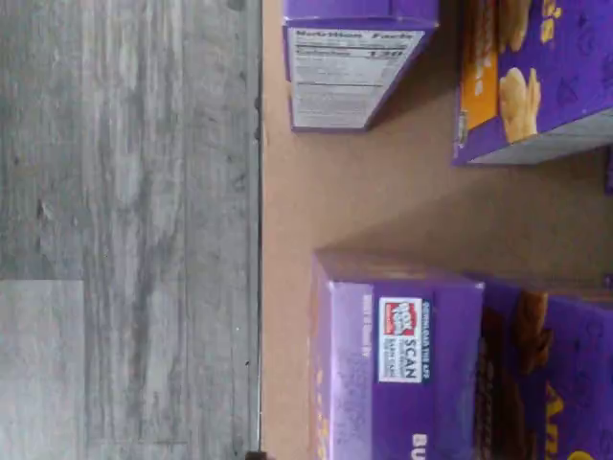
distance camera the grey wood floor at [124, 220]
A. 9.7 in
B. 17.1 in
B.
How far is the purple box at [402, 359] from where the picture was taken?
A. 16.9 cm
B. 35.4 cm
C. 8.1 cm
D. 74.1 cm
A.
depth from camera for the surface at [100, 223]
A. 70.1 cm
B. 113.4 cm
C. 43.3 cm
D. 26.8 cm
C.
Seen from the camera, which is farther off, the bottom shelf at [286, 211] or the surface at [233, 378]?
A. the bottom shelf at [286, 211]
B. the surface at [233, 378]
B.
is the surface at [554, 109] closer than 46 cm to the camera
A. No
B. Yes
B.
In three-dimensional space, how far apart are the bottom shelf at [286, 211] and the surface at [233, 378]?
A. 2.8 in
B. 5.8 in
B.
